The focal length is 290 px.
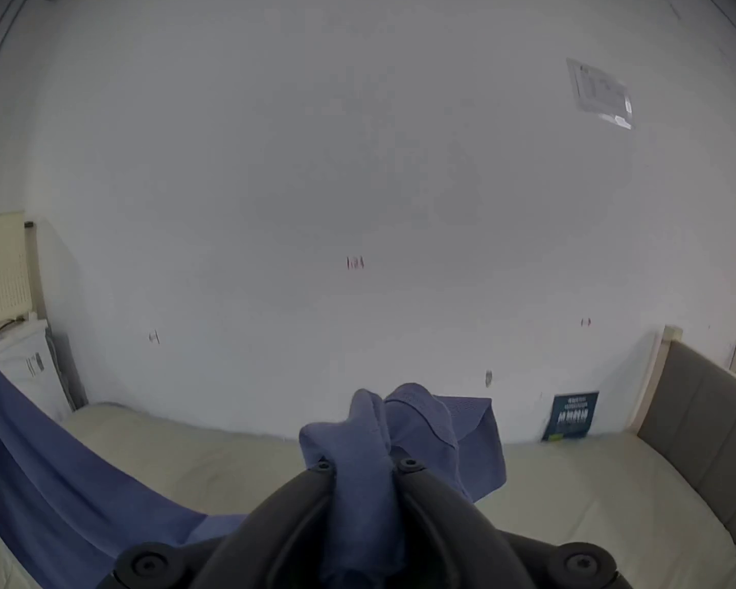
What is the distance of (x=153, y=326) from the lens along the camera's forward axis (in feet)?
2.390

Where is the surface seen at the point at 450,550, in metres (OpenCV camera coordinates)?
(0.019, 0.056, 0.046)

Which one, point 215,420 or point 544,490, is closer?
point 544,490

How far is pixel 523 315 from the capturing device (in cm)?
64.4

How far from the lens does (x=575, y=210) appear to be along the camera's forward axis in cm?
58.0

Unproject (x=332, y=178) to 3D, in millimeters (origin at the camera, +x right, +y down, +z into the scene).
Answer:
(-76, -258, 614)

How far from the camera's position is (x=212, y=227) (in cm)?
65.6

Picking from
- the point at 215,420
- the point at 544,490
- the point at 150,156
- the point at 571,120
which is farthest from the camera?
the point at 215,420

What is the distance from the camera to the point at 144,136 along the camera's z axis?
2.006 ft

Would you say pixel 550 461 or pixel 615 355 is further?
pixel 615 355

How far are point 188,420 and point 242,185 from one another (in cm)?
74.3

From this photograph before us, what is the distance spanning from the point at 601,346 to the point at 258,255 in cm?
94.8

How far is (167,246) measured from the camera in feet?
2.219

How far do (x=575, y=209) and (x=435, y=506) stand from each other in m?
0.761

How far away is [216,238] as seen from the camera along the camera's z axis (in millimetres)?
661

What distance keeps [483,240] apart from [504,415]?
0.472 m

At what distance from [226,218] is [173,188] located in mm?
202

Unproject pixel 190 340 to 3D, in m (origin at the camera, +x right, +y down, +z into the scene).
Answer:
(-0.505, 0.119, 0.721)

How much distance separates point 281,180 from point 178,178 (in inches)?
12.09

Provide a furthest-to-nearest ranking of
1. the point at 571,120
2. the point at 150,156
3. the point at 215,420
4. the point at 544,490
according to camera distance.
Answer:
the point at 215,420, the point at 150,156, the point at 571,120, the point at 544,490

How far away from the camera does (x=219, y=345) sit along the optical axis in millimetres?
715

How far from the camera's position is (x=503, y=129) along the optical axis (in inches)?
22.05
